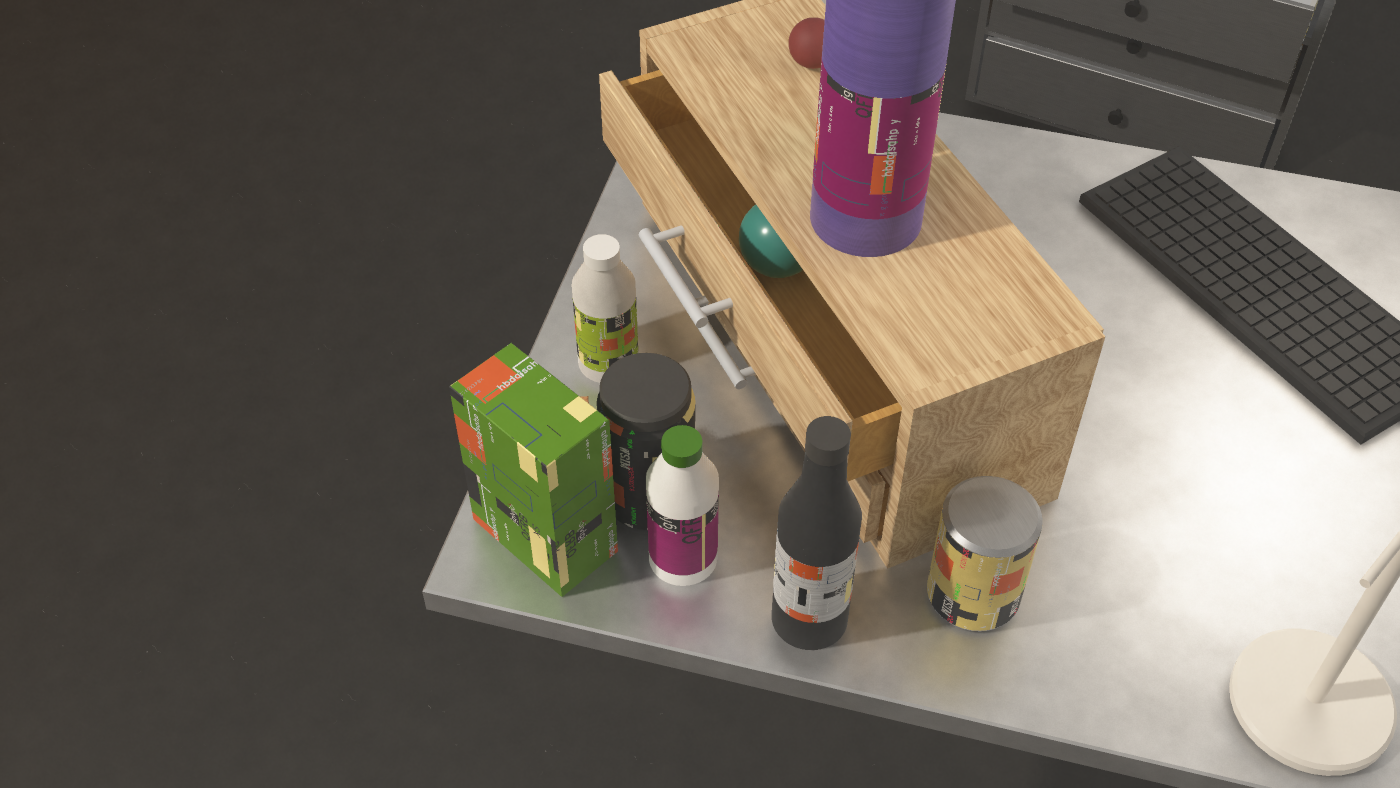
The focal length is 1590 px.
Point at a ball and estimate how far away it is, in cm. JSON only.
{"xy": [807, 42], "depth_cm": 133.3}
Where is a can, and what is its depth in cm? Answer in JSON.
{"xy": [983, 552], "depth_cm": 115.6}
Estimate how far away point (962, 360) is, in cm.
115.1
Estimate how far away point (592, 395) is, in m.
1.391
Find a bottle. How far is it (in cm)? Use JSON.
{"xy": [817, 543], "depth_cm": 111.9}
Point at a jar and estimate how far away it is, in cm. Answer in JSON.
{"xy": [641, 423], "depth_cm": 119.1}
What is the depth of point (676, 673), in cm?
228.6
